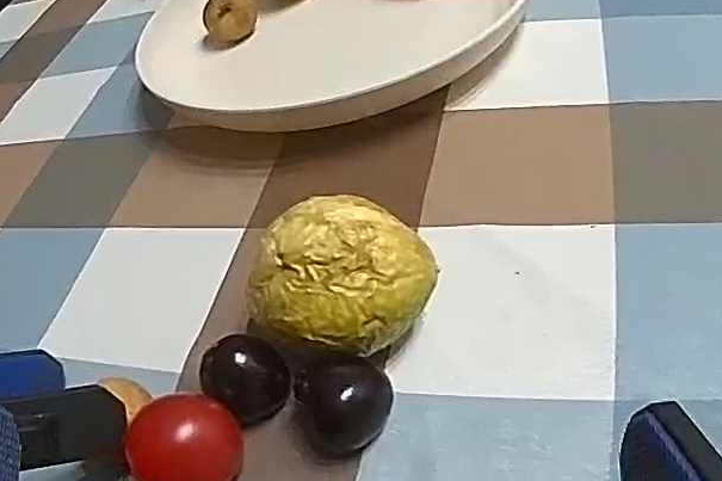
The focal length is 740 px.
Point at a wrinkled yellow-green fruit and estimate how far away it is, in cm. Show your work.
Location: (341, 275)
Edge pixels: (259, 250), (429, 293)
Size in pixels = √((429 − 259)² + (293 − 250)²) = 175 px
True size ≈ 5.1 cm
Distance from the camera = focal length × true size ÷ size in pixels = 740 × 5.1 ÷ 175 = 21.6 cm
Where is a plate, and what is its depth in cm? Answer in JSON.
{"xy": [355, 48], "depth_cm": 36.9}
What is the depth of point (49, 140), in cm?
39.5
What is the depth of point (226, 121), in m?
0.321
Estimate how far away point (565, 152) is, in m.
0.276
